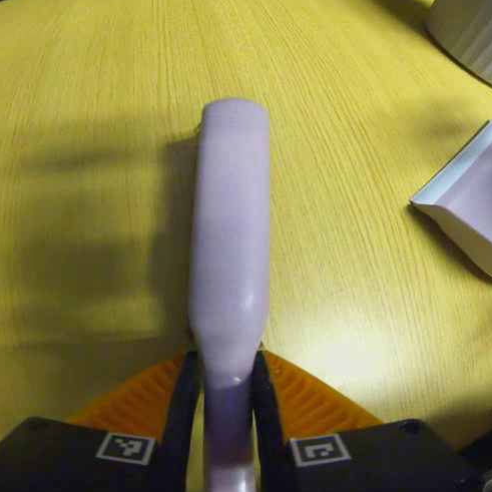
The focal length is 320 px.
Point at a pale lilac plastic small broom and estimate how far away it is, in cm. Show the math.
Pixel: (229, 248)
Edge pixels: (190, 329), (264, 331)
Apparent size = √((264 - 190)² + (331 - 329)²) = 74 px
True size ≈ 2.6 cm
Distance from the camera = focal length × true size / apparent size = 320 × 2.6 / 74 = 11.2 cm
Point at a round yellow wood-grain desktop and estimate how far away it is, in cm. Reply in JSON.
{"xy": [31, 248], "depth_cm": 17.5}
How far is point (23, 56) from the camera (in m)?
0.228
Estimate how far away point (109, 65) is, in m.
0.230
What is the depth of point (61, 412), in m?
0.144
